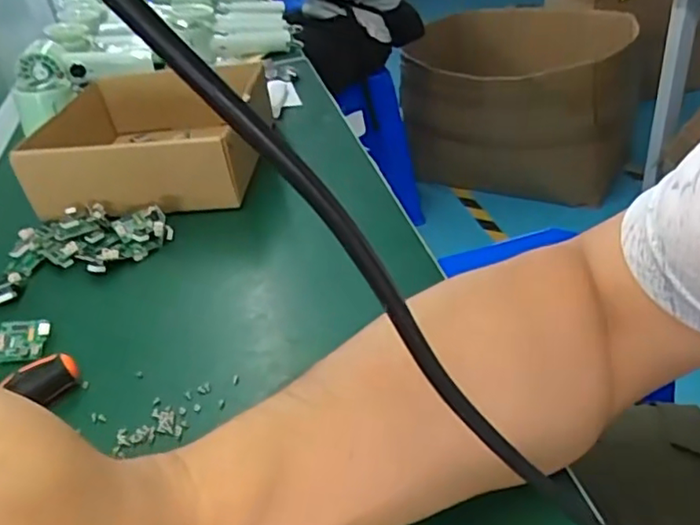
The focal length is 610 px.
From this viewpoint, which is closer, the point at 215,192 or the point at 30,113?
the point at 215,192

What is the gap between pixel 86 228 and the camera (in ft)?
1.741

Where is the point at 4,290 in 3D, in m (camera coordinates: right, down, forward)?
(-0.267, 0.022, 0.485)

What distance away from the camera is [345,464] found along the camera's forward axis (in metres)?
0.207

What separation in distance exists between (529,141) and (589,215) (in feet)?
1.174

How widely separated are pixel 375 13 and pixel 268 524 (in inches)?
64.24

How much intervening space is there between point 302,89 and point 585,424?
0.635 m

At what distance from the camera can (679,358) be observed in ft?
0.932

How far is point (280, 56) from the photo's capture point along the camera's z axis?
0.947 m

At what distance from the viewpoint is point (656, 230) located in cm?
26.5

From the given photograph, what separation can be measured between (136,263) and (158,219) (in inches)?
1.65

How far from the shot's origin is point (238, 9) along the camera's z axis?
3.466 feet

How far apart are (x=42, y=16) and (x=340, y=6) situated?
73.5cm

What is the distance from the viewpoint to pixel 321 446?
0.202 metres

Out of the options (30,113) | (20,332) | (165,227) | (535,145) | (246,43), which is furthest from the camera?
(535,145)

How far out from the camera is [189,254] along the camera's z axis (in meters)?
0.541

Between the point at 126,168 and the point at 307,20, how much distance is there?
1.339 metres

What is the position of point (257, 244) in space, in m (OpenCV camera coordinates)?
(-0.086, -0.016, 0.569)

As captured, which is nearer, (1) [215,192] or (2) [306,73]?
(1) [215,192]

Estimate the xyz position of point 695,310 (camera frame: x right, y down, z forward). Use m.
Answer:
(0.152, 0.021, 0.258)

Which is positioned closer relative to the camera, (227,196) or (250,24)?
(227,196)

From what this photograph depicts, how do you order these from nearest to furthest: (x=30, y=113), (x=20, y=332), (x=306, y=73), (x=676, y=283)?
(x=676, y=283) → (x=20, y=332) → (x=30, y=113) → (x=306, y=73)

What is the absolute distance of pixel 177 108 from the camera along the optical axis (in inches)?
27.92
